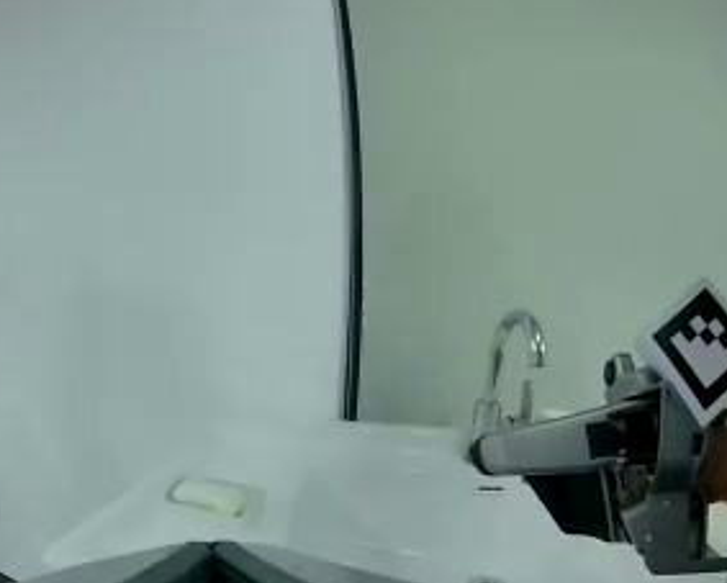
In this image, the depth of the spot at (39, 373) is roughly 75.3 centimeters.
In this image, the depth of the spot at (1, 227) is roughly 79.3 centimeters.
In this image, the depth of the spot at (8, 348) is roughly 76.2 centimeters.
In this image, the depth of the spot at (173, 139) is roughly 79.0 centimeters.
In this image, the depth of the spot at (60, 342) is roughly 75.8 centimeters.
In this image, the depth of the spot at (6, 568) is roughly 70.3 centimeters.
